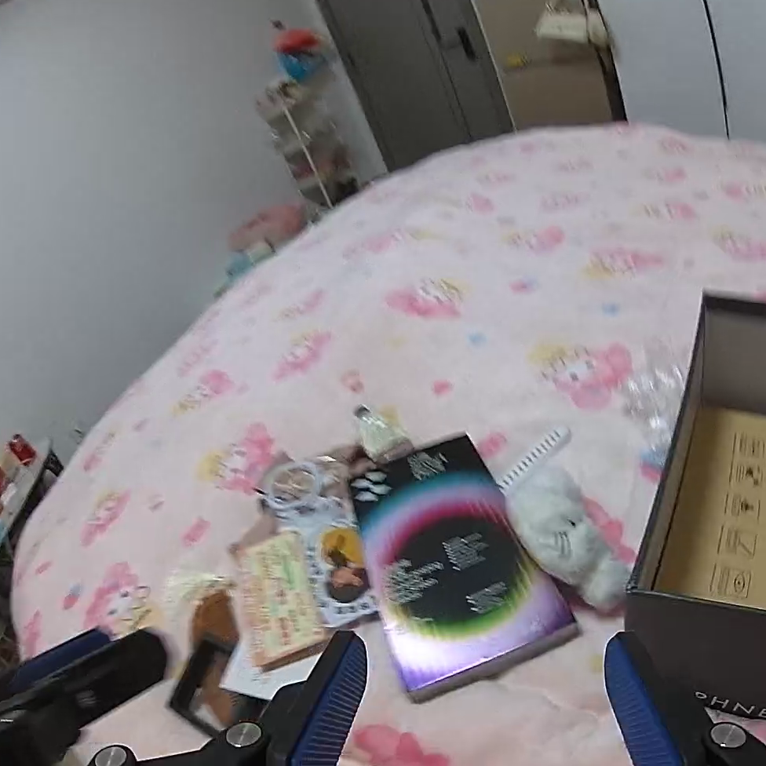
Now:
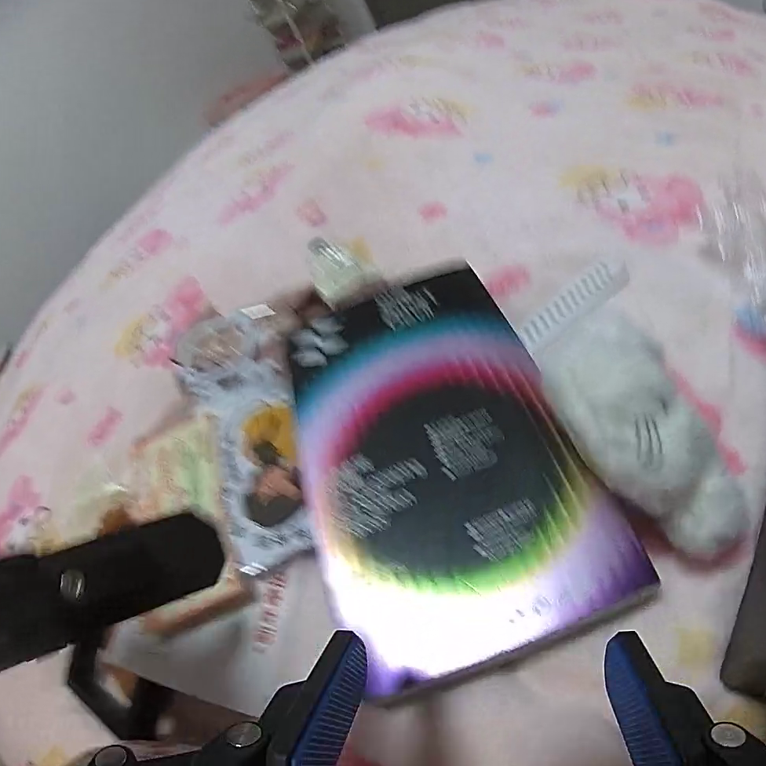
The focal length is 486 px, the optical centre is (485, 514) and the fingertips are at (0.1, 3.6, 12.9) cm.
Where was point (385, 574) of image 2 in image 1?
[420, 624]
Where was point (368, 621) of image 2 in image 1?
[408, 651]
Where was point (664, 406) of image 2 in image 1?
[572, 523]
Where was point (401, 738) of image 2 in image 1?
[427, 720]
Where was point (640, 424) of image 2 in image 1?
[557, 535]
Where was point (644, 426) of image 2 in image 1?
[559, 535]
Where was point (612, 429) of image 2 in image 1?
[542, 538]
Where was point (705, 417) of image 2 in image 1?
[607, 527]
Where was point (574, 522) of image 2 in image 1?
[527, 592]
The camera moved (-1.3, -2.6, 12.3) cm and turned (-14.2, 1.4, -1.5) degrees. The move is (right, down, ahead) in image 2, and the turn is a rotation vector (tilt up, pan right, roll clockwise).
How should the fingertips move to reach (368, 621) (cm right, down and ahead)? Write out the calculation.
Match in image 1: (408, 651)
Lens distortion: small
Corrected for the turn = (408, 651) rotated by (14.2, -1.4, 1.5) degrees = (397, 525)
Parallax in y = 525 - 621 = -96 px
Pixels from centre = 525 - 514 = 11 px
Depth = (focal length * move down - pixels from centre * move ahead) / parallax = (486 * (-2.6) - 11 * 12.3) / (-96) = (-1263.6 - 135.3) / (-96) = -1398.9 / (-96) = 14.6 cm
Right of the camera: about -3.7 cm
Down from the camera: about 3.4 cm
From the fingertips = (right, down, depth) - fingertips = (-3.7, 3.4, 14.6) - (0.1, 3.6, 12.9) = (-3.8, -0.2, 1.7) cm
Between the fingers? no
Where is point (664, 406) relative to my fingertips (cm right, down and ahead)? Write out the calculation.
Match in image 1: (572, 523)
Lens distortion: too large to triangulate
Estimated depth: about 14.4 cm
Right of the camera: about 5.7 cm
Down from the camera: about -3.4 cm
From the fingertips = (right, down, depth) - fingertips = (5.7, -3.4, 14.4) - (0.1, 3.6, 12.9) = (5.6, -7.0, 1.5) cm
Between the fingers? no
